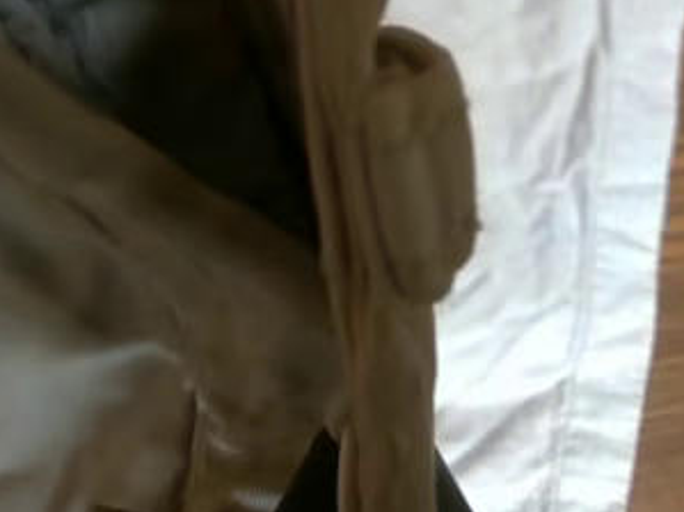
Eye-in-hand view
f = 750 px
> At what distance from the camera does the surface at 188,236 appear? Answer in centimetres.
20.1 centimetres.
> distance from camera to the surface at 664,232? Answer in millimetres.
274 millimetres.
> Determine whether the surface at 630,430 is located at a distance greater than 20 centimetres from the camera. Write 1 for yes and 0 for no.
1
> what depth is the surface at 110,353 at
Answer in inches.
8.7 inches.
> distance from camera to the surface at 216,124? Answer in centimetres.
22.6 centimetres.
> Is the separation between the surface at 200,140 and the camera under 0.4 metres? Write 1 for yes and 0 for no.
1
